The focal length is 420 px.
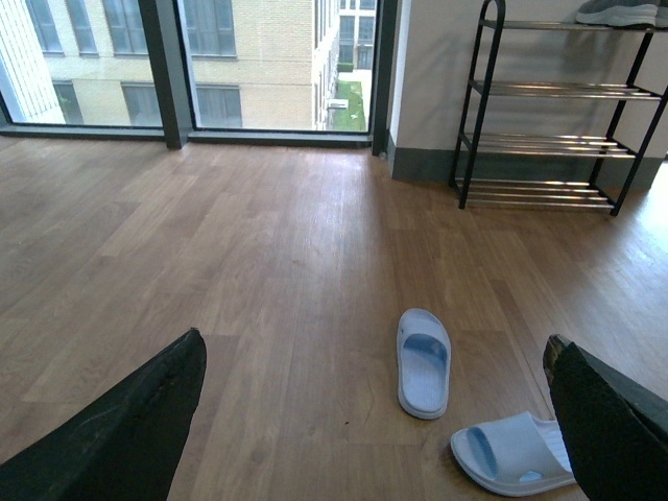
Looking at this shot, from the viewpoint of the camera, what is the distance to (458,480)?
57.6 centimetres

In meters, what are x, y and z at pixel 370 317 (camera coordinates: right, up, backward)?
(0.075, -0.126, -0.851)

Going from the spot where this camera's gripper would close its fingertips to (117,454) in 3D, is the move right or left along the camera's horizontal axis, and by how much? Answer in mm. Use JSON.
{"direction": "left", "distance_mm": 44}

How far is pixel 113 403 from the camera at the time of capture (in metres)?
0.074

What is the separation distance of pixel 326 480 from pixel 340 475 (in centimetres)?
2.2

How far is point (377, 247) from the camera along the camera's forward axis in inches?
42.63

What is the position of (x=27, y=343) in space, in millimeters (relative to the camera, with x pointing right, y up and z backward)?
(-578, -167, -780)

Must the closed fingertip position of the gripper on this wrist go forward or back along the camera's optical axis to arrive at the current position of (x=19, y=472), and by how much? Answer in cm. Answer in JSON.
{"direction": "back", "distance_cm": 4.2}

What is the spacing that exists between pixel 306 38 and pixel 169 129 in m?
0.671

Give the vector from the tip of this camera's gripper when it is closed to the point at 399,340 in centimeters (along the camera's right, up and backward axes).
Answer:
(11.1, -13.3, -65.4)

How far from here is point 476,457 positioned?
21.74 inches

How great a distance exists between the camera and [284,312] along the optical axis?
86.0cm

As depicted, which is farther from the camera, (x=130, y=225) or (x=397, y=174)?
(x=397, y=174)

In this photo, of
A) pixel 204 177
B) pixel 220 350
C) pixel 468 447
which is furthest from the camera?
pixel 204 177

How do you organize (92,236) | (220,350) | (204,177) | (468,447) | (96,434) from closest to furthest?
(96,434), (468,447), (220,350), (92,236), (204,177)

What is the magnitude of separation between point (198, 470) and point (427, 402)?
1.145 feet

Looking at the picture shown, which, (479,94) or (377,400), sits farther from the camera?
(479,94)

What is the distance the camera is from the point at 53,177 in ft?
4.803

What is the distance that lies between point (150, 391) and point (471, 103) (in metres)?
1.476

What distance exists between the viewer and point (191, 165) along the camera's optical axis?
1.583 metres

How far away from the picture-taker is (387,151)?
165.5cm

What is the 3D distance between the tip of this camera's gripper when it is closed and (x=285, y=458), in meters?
0.569

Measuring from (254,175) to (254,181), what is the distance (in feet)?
0.154

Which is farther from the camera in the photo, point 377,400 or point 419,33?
point 419,33

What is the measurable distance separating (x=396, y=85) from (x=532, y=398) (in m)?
1.165

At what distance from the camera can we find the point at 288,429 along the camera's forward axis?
25.04 inches

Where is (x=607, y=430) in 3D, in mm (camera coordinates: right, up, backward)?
(52, -33, -79)
